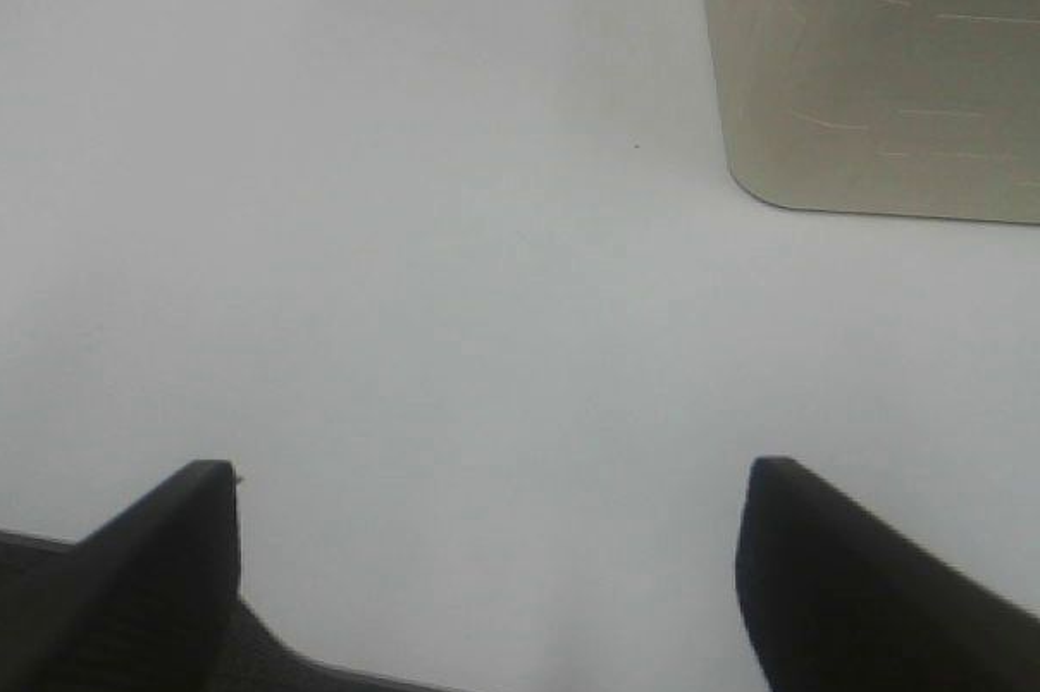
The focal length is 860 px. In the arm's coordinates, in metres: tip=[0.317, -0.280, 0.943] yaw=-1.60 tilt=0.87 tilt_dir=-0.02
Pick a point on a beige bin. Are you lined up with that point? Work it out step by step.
Beige bin: pixel (877, 35)
Going straight down, the gripper lands at: (480, 673)
Offset right in the image ≈ 0.143 m
Offset up in the image ≈ 0.204 m
Image right, in the arm's axes = (cos(yaw), sin(yaw)) = (cos(-1.60), sin(-1.60)) = (-0.029, -1.000)
Image up, in the arm's axes = (-sin(yaw), cos(yaw)) = (1.000, -0.029)
Move = offset right · image right + offset up · image up = 0.143 · (-0.029, -1.000) + 0.204 · (1.000, -0.029) = (0.200, -0.149) m
Goal = tip + move = (0.317, -0.280) + (0.200, -0.149) = (0.517, -0.429) m
Length of the move = √(0.200² + (-0.149)²) = 0.249 m
Lined up (within 0.02 m)? 0.249 ≥ 0.02, so no
